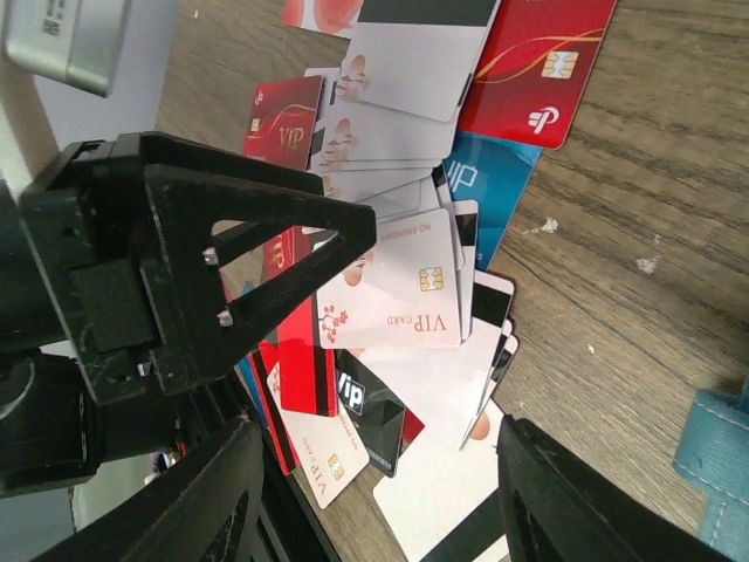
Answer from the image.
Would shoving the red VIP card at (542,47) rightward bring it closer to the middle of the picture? no
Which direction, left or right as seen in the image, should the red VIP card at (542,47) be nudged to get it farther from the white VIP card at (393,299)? right
